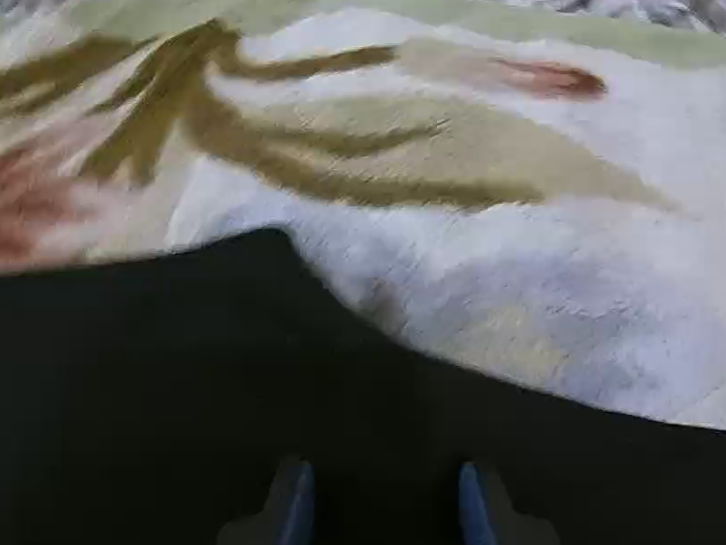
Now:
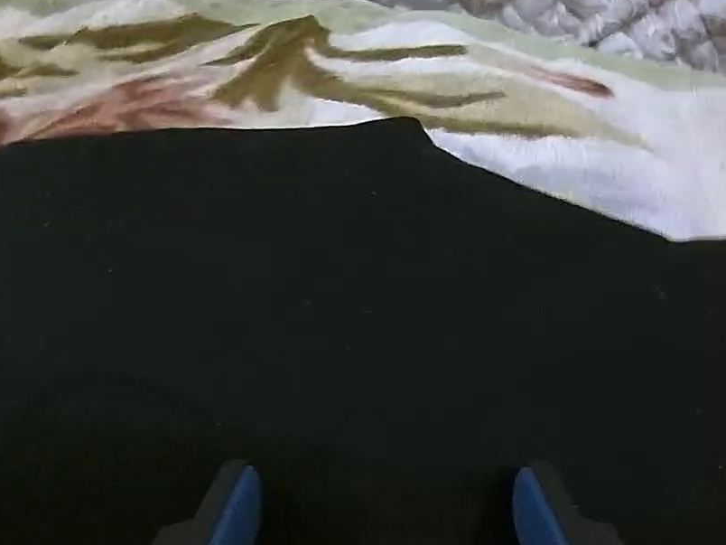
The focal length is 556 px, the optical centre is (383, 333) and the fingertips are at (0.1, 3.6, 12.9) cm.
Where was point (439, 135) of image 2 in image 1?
[341, 213]
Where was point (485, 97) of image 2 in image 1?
[411, 136]
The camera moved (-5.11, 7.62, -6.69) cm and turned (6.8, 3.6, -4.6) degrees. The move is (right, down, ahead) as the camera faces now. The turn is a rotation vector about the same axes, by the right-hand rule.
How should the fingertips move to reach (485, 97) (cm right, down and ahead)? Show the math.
Match in image 1: (411, 136)
Lens distortion: too large to triangulate
Depth by eye ~ 27.3 cm
Right of the camera ~ 5.4 cm
Down from the camera ~ -12.5 cm
From the fingertips = (right, down, depth) - fingertips = (5.4, -12.5, 27.3) - (0.1, 3.6, 12.9) = (5.3, -16.1, 14.4) cm
Would the fingertips close on that exact spot? no
